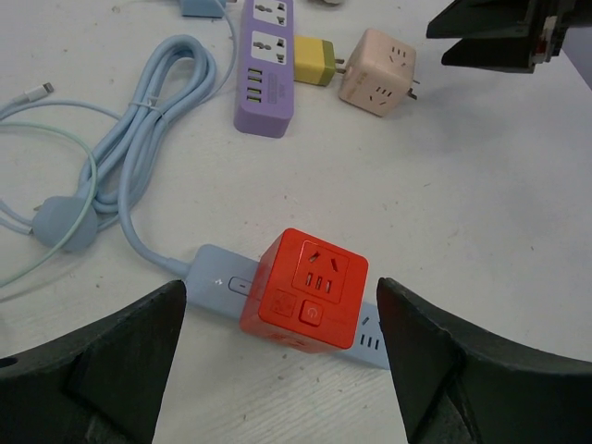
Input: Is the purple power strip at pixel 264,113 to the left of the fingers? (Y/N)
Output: Y.
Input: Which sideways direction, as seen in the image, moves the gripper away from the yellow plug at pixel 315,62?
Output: Left.
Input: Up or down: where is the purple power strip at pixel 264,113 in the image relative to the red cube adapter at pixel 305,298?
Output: Up.
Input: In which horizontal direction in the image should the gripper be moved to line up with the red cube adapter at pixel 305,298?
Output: Right.
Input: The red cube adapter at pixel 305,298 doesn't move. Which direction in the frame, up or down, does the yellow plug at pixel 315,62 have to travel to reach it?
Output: Down.
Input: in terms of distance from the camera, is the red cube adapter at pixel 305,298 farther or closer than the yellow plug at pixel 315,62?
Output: Closer.
